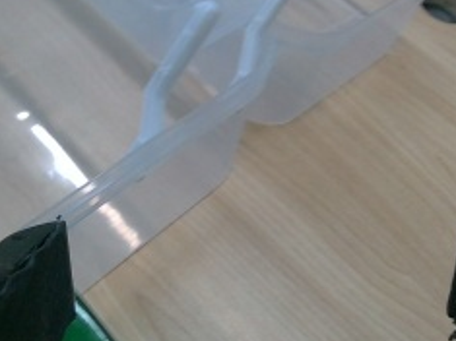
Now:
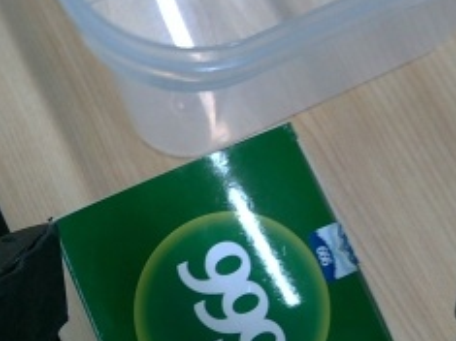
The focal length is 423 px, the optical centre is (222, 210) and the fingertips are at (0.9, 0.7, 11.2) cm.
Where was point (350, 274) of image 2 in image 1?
out of view
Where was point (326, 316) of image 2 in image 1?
out of view
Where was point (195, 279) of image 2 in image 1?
out of view
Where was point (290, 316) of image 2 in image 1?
out of view
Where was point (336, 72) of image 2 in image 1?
[150, 214]
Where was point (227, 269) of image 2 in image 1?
out of view
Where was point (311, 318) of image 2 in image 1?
out of view
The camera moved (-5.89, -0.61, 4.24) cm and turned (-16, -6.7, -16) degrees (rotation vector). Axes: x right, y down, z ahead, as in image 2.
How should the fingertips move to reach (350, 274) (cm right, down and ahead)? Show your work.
In image 1: out of view, so can't triangulate
Estimated depth ≈ 12.1 cm
Right of the camera = (x − centre x) × depth ÷ focal length = (350 − 222) × 12.1 ÷ 423 = 3.7 cm
Down from the camera = (y − centre y) × depth ÷ focal length = (274 − 210) × 12.1 ÷ 423 = 1.8 cm
From the fingertips = (right, down, depth) − fingertips = (3.7, 1.8, 12.1) − (0.9, 0.7, 11.2) = (2.8, 1.1, 0.9) cm
Between the fingers? maybe
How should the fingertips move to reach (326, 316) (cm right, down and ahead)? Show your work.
In image 1: out of view, so can't triangulate
Estimated depth ≈ 11.9 cm
Right of the camera = (x − centre x) × depth ÷ focal length = (326 − 222) × 11.9 ÷ 423 = 2.9 cm
Down from the camera = (y − centre y) × depth ÷ focal length = (316 − 210) × 11.9 ÷ 423 = 3.0 cm
From the fingertips = (right, down, depth) − fingertips = (2.9, 3.0, 11.9) − (0.9, 0.7, 11.2) = (2.0, 2.3, 0.7) cm
Between the fingers? no
